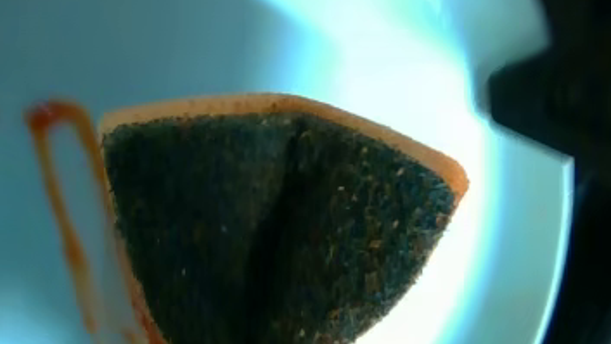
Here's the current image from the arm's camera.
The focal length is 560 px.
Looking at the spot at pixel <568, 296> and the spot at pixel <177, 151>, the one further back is the spot at pixel <568, 296>.
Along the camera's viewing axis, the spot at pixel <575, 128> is 14.0 cm out.
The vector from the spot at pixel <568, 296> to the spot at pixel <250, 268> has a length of 15.5 cm.
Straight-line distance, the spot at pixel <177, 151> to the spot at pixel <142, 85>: 5.0 cm.
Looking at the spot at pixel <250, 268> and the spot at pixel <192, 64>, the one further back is the spot at pixel <192, 64>.
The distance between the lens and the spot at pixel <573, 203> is 19.5 cm.
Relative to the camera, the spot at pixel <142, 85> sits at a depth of 12.2 cm.
